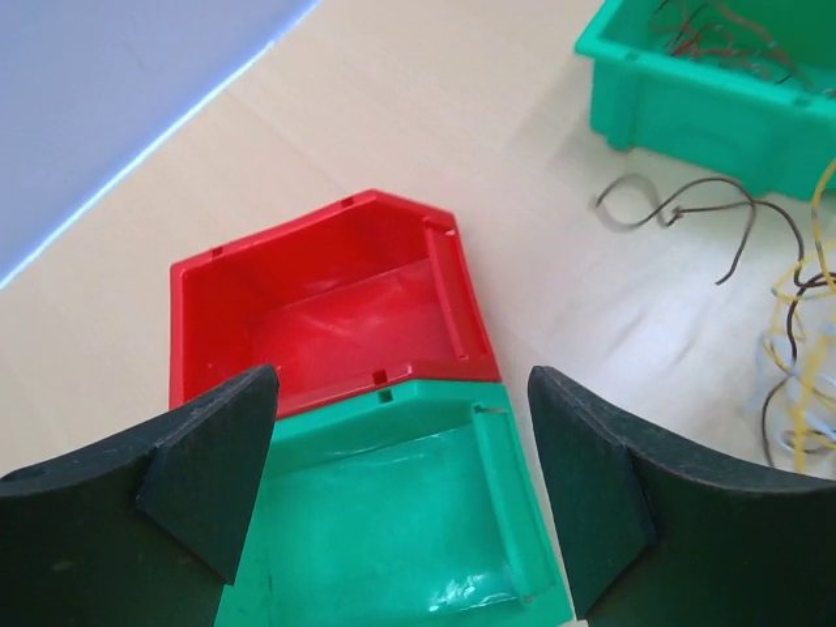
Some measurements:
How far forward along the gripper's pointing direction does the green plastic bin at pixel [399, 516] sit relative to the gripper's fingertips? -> 1.9 cm
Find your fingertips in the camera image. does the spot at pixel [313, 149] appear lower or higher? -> higher
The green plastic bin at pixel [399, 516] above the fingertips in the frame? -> no
